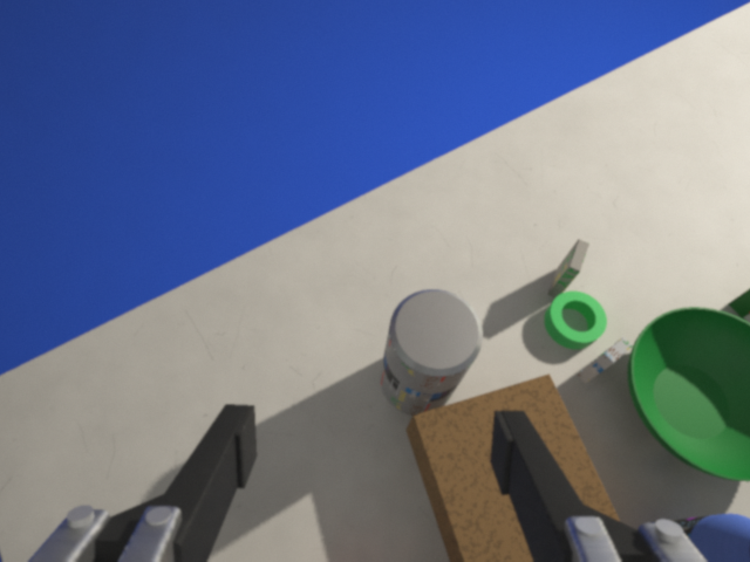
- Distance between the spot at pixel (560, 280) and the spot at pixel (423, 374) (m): 0.205
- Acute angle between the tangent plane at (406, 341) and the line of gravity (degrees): 89
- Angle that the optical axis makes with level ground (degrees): 62
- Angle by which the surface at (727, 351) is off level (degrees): 40
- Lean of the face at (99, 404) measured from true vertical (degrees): 90
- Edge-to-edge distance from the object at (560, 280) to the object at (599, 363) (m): 0.066
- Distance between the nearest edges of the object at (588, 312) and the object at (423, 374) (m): 0.103
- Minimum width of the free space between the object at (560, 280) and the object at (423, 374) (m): 0.126
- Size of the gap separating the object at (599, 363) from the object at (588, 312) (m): 0.013
